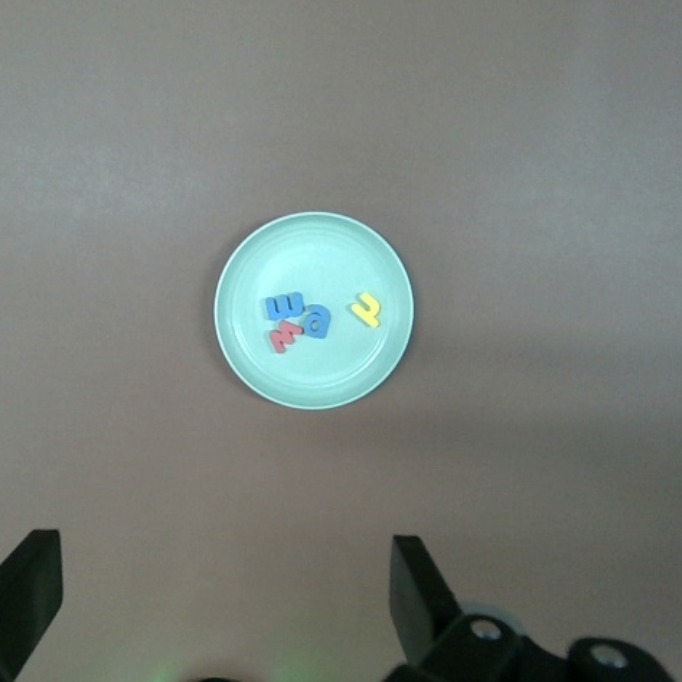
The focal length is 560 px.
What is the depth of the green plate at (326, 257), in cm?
56.0
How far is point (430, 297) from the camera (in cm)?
58.3
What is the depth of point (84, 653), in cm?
66.2
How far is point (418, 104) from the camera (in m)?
0.55
